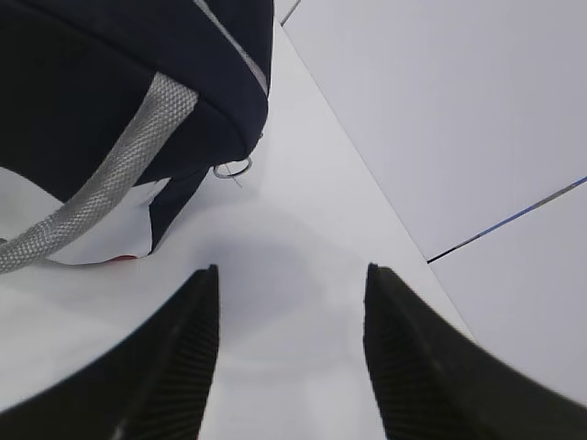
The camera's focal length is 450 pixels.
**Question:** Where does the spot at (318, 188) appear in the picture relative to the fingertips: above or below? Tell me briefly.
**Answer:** In the picture, the spot at (318, 188) is above the fingertips.

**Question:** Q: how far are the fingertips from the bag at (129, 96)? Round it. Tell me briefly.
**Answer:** My estimate: 0.12 meters.

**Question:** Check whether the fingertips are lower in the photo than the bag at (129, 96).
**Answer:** Yes.

